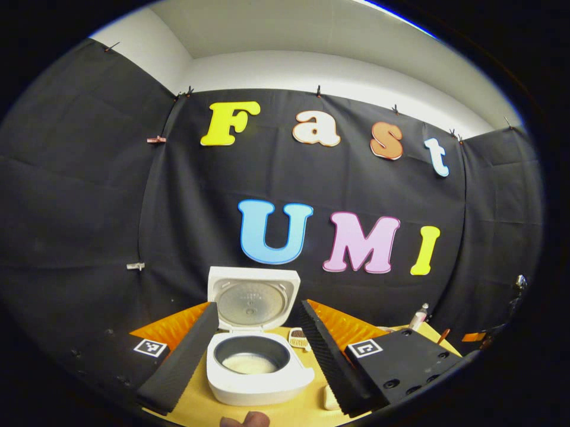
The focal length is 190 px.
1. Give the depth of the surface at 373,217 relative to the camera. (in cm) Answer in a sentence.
From the viewpoint of this photo, the surface at 373,217 is 80.2 cm away.
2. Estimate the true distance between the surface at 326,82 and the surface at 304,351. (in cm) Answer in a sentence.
The surface at 326,82 and the surface at 304,351 sit about 153.6 cm from each other.
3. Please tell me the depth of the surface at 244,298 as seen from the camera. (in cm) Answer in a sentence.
The distance between the lens and the surface at 244,298 is 44.0 cm.
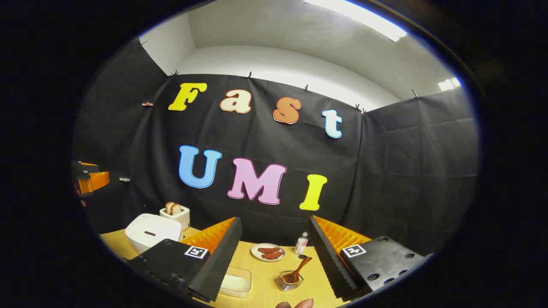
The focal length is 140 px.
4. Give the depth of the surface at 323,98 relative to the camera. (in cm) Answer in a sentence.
From the viewpoint of this photo, the surface at 323,98 is 113.2 cm away.
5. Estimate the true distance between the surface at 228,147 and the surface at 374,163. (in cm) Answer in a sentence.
The surface at 228,147 and the surface at 374,163 sit about 112.2 cm from each other.
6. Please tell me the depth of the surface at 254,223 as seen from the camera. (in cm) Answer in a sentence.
The distance between the lens and the surface at 254,223 is 85.2 cm.
